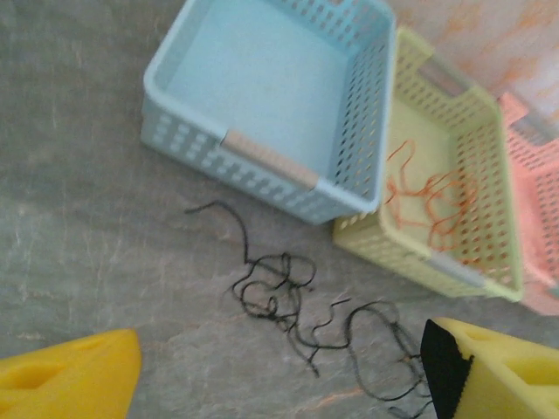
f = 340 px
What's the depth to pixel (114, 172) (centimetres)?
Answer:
28.0 centimetres
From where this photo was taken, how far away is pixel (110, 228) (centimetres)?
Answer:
26.5 centimetres
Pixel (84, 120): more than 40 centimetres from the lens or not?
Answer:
No
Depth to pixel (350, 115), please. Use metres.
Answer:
0.404 metres
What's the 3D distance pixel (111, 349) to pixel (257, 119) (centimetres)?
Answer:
31.7 centimetres
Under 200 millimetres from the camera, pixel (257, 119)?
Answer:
No
